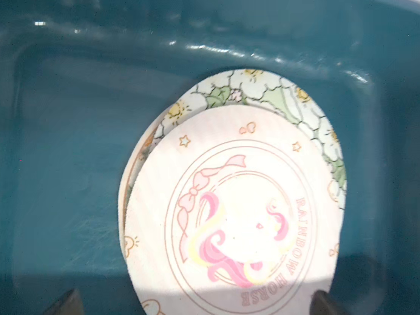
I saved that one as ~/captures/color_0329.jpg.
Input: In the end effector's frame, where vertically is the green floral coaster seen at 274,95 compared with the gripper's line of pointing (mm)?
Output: 37 mm up
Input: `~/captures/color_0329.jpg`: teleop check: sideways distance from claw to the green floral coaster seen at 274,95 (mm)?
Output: 62 mm to the right
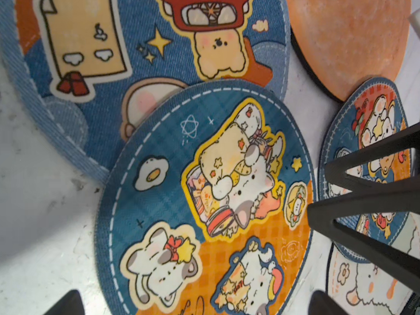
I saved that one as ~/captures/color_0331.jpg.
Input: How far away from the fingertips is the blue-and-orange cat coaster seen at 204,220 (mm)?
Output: 75 mm
